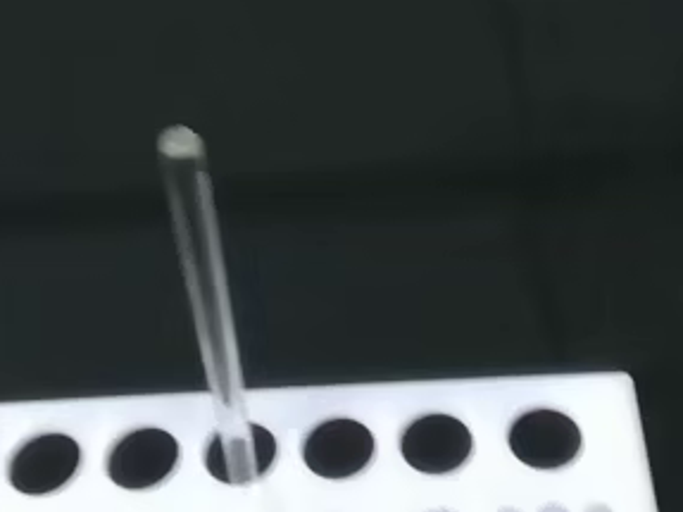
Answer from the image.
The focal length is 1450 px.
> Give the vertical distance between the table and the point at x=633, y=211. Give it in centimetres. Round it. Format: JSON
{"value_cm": 0}
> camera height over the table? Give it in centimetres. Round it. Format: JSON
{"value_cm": 46}
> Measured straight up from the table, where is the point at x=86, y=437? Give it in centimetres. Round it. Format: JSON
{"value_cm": 9}
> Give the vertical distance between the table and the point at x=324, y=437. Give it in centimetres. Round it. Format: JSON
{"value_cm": 8}
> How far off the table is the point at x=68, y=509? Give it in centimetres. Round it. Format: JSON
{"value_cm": 9}
